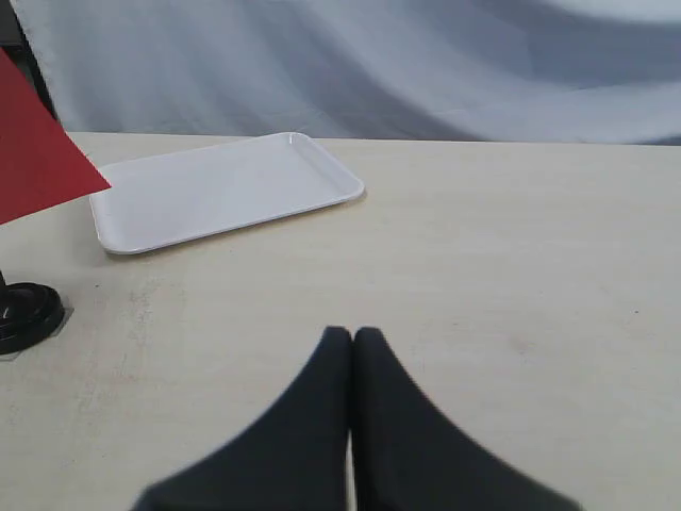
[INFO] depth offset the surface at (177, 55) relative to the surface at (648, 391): 789 mm
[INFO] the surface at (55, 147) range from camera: 386 mm
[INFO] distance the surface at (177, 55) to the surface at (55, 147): 817 mm
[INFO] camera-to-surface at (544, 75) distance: 1122 mm
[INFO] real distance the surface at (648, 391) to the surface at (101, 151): 608 mm
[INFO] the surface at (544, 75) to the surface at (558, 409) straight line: 960 mm
